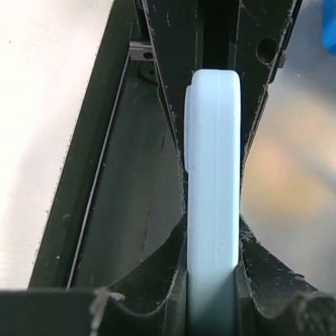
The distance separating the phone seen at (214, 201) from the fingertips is 2.2 inches.
